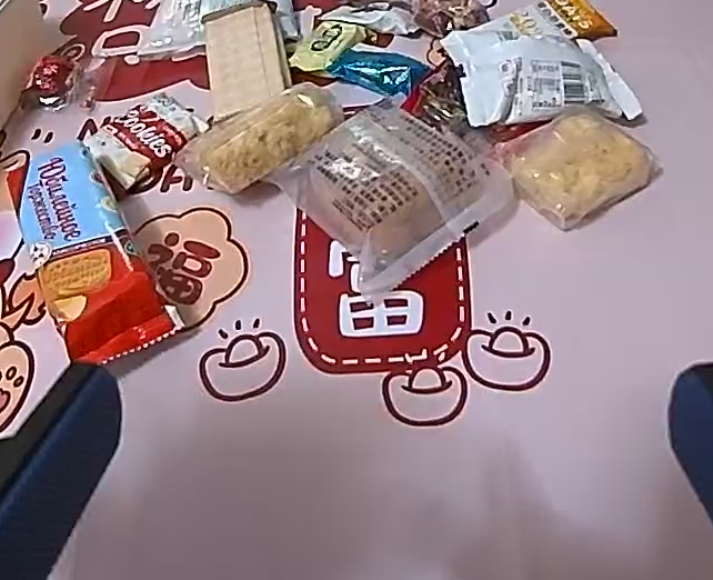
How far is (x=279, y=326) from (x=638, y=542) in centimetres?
20.5

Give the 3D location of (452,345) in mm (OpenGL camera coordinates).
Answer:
(47, -28, -337)

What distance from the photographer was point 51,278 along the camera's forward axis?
13.14 inches

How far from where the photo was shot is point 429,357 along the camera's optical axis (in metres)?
0.33

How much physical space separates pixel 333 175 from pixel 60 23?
415 mm

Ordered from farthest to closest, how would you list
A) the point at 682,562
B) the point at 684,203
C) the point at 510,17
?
the point at 510,17 > the point at 684,203 > the point at 682,562

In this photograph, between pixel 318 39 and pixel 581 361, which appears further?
pixel 318 39

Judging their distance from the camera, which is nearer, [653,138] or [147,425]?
[147,425]

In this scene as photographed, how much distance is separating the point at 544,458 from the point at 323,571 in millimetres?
109

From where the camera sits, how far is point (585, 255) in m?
0.36

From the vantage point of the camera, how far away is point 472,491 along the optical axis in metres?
0.29

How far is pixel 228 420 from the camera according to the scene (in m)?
0.32

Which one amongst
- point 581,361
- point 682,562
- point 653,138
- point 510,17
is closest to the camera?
point 682,562

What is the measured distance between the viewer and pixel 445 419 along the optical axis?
312 millimetres

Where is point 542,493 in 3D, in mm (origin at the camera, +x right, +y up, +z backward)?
(80, -92, -284)

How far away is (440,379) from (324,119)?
0.18 metres

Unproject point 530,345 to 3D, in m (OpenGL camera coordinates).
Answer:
(0.086, -0.029, -0.331)

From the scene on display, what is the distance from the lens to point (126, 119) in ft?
1.48

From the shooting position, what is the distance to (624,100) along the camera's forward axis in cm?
40.6

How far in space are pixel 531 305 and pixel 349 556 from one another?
15.7 cm

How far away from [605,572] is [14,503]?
0.25 metres

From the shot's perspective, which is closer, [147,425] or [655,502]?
[655,502]

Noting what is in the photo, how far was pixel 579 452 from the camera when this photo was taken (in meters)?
0.29
